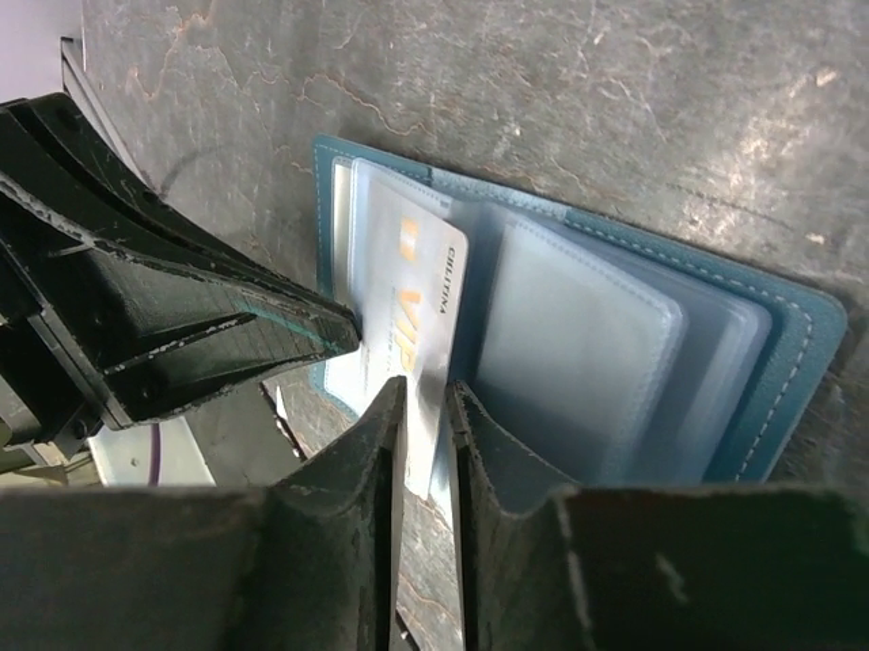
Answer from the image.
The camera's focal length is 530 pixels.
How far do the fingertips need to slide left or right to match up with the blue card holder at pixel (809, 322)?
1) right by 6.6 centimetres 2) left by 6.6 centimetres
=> 1)
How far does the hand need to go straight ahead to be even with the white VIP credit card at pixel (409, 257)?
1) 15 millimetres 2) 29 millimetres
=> 2)
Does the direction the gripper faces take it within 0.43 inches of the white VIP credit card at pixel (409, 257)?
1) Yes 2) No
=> 2)
